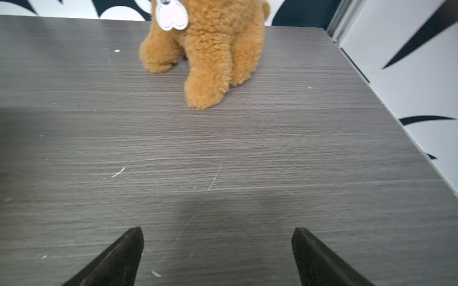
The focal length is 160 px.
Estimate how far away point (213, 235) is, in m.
0.130
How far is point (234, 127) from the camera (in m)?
0.189
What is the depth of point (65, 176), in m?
0.149
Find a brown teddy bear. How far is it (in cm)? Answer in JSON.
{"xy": [217, 33], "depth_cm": 17.0}
